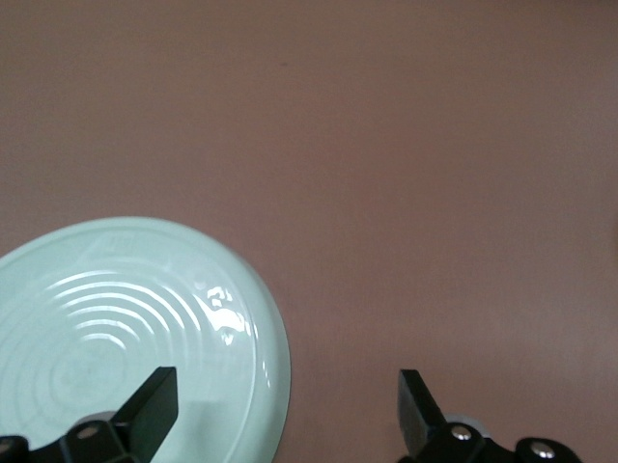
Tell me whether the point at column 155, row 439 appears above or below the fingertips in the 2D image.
In the 2D image, the point at column 155, row 439 is below the fingertips.
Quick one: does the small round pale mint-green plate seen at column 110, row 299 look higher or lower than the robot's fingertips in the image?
The small round pale mint-green plate seen at column 110, row 299 is higher in the image.
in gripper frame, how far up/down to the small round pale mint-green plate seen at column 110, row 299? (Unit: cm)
Move the gripper 2.7 centimeters up.
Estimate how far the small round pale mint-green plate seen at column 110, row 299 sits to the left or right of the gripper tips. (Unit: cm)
Just about 9.2 centimeters to the left.
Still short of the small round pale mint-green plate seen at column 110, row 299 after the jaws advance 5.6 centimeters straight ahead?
No
